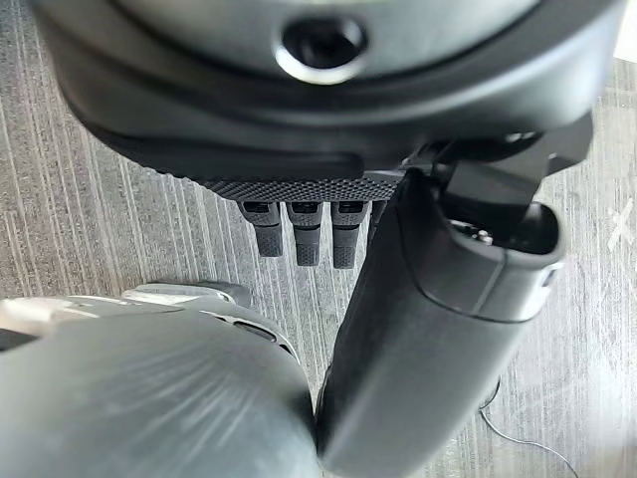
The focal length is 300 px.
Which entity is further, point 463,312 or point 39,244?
point 39,244

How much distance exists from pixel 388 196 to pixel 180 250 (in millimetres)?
564

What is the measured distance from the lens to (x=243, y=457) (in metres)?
0.08

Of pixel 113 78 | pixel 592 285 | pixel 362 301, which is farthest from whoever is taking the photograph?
pixel 592 285

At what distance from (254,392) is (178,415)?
2.0cm

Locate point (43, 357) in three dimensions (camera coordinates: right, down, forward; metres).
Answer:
(-0.065, 0.024, 0.068)

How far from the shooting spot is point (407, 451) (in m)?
0.08

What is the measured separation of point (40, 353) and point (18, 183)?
65.1cm

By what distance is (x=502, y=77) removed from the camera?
4.8 cm

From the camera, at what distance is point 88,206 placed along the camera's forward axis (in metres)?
0.53

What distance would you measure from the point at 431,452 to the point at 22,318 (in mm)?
125

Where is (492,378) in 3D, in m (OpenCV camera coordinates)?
(0.040, 0.032, 0.075)

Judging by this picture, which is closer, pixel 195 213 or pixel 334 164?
pixel 334 164

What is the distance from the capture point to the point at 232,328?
106 millimetres

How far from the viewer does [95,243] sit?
1.763 ft

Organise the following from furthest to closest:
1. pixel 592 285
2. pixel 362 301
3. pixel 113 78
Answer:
1. pixel 592 285
2. pixel 362 301
3. pixel 113 78

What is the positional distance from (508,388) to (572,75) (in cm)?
107.2

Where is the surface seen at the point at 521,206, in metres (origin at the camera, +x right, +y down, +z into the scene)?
(0.039, -0.009, 0.061)

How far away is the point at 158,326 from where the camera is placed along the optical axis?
0.09 metres

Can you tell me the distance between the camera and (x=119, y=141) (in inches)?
2.38

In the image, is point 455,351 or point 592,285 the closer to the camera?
point 455,351

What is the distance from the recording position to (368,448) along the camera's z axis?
0.277 ft

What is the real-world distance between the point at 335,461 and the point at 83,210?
63.4 centimetres
